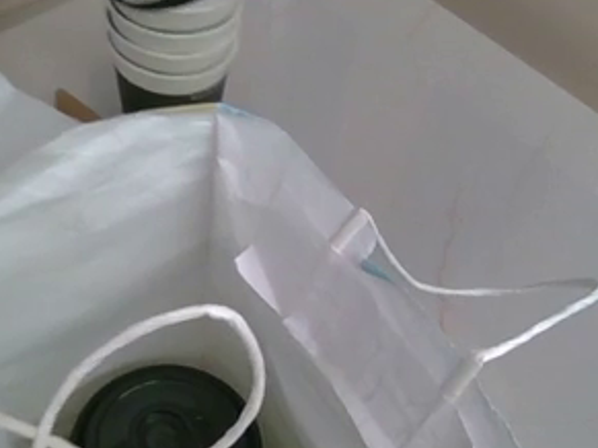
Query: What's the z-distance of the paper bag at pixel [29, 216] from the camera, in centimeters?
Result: 28.6
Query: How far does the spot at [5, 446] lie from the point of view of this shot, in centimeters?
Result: 21.4
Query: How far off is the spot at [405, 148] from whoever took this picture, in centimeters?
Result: 67.5
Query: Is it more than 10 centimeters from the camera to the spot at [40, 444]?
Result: yep
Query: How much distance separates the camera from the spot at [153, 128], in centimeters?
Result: 28.6
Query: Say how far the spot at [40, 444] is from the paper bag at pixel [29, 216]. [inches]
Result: 4.8
